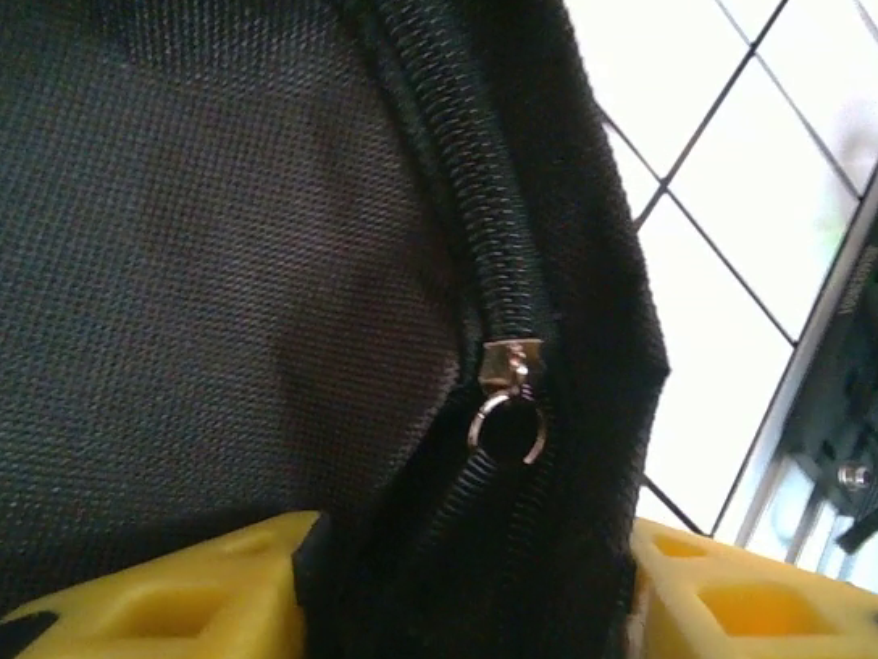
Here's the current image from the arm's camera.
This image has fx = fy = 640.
How far forward until the jaws are level with the backpack near <291, 244>? 2.4 centimetres.
Which direction, up or down in its own view, must the hand go to point right at the backpack near <291, 244>? Up.
Is the backpack near <291, 244> located on the left relative to the gripper in this image? Yes.
